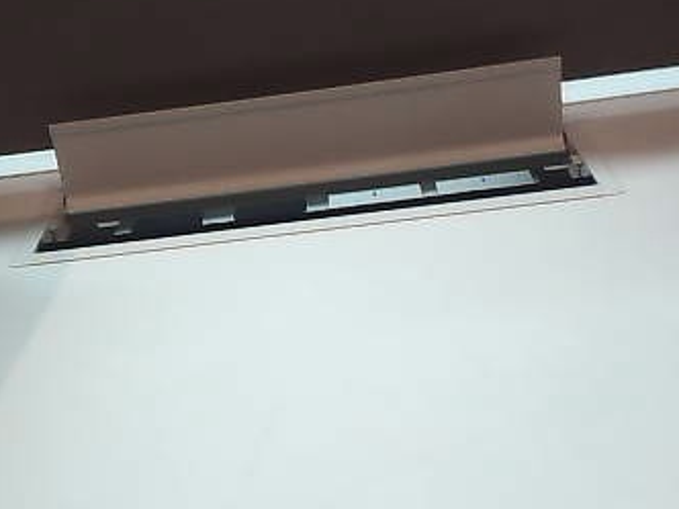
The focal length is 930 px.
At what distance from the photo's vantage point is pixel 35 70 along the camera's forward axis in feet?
2.272

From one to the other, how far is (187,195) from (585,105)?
314 millimetres

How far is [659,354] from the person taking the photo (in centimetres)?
44.5

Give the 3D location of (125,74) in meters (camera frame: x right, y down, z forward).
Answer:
(-0.160, -0.134, 0.696)

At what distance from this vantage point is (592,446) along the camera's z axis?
0.394 m

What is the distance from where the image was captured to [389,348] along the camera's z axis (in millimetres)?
473

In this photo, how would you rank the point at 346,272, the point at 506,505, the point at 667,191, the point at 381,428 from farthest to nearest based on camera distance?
the point at 667,191 > the point at 346,272 > the point at 381,428 > the point at 506,505

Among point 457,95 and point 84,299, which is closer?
point 84,299

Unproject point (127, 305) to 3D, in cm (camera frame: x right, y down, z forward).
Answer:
(-12.5, 3.0, 54.2)

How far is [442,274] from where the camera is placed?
53.1 cm

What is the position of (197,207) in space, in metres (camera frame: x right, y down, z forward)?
(-0.101, -0.033, 0.658)

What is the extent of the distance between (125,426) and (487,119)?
1.200 ft

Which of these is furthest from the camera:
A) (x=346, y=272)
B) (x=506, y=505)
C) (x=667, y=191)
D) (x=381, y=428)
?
(x=667, y=191)

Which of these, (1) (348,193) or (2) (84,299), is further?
(1) (348,193)

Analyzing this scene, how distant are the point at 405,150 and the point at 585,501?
14.55 inches

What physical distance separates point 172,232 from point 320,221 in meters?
0.100

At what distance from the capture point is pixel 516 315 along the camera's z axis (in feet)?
1.597

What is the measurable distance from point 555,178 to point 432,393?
0.794 feet

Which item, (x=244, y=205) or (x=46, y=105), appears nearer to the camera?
(x=244, y=205)

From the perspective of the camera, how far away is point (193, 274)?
0.566m

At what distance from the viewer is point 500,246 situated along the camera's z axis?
1.813 ft

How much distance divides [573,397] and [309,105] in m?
0.333

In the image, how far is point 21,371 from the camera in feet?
1.622
